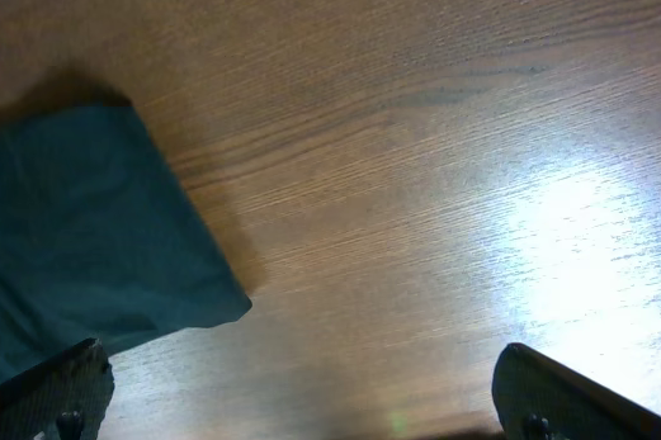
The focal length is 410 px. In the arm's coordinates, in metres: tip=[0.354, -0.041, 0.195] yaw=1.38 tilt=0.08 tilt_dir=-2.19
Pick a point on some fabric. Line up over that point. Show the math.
Fabric: pixel (58, 250)
Where the gripper would land: (324, 147)
Error right in the image ≈ -0.194 m
Error up in the image ≈ -0.075 m
Image right, in the arm's axes = (cos(yaw), sin(yaw)) = (cos(1.38), sin(1.38)) = (0.190, 0.982)
Image up, in the arm's axes = (-sin(yaw), cos(yaw)) = (-0.982, 0.190)
Move = error right * image right + error up * image up = -0.194 * (0.190, 0.982) + (-0.075) * (-0.982, 0.190) = (0.037, -0.205) m
New position = tip + move = (0.354, -0.041) + (0.037, -0.205) = (0.391, -0.246) m
Length of the move = sqrt(0.037^2 + (-0.205)^2) = 0.208 m
Lined up already (within 0.02 m)? 0.208 >= 0.02, so no
